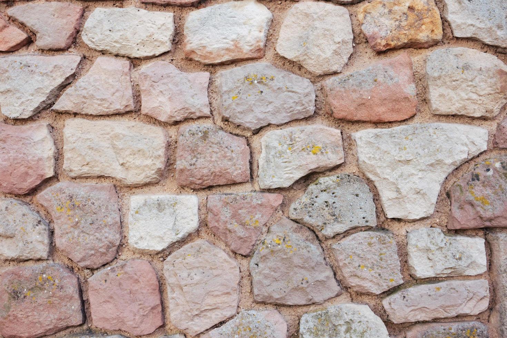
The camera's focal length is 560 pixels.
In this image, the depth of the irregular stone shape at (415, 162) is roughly 5.2 ft.
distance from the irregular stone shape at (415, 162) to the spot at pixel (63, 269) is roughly 3.5 ft
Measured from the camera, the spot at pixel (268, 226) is 5.4 ft away.
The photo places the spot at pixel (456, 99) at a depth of 5.3 ft.
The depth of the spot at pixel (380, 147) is 5.3 ft.
